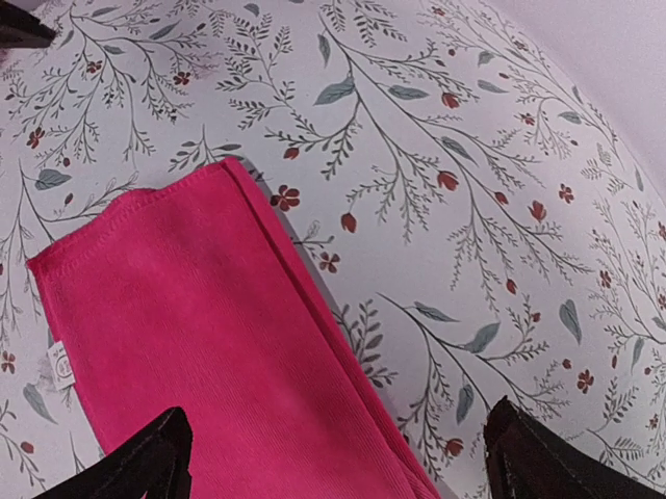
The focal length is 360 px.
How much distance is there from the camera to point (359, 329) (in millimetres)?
186

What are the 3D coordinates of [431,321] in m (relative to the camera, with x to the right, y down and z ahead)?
(0.054, 0.042, 0.192)

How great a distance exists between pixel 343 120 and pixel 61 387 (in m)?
0.244

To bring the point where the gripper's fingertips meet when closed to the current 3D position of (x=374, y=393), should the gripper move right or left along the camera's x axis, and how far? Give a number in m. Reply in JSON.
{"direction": "right", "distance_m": 0.019}

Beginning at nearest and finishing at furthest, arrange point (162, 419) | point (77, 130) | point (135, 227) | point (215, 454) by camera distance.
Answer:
point (162, 419)
point (215, 454)
point (135, 227)
point (77, 130)

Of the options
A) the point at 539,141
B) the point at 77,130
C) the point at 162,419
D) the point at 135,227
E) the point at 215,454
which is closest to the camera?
the point at 162,419

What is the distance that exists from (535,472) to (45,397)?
0.775 ft

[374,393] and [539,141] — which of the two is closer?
[374,393]

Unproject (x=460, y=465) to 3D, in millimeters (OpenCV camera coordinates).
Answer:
(72, 125, 168)

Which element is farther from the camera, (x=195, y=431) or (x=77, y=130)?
(x=77, y=130)

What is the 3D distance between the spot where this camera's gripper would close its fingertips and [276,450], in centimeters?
8.5

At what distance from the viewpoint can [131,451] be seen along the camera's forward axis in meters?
0.065

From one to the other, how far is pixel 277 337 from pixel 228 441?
61mm

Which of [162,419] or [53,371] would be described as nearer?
[162,419]

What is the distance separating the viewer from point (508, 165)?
235 mm

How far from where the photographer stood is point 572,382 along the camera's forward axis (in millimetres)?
190

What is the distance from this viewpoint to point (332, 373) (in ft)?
0.563

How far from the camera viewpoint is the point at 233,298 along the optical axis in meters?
0.177

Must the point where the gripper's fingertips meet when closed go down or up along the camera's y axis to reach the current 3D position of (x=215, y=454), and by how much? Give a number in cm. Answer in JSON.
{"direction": "down", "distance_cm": 5.3}

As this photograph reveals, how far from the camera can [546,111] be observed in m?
0.263

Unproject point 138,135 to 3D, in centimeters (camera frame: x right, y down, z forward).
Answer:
(-13.1, -7.5, 20.5)

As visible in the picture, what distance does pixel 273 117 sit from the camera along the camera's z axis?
0.221 meters

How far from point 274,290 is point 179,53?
0.664ft

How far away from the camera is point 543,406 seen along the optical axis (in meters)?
0.183

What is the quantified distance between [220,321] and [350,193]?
0.342ft

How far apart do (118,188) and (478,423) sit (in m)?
0.259

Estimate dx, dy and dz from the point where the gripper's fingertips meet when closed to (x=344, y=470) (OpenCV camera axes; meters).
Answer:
(0.004, 0.062, 0.063)
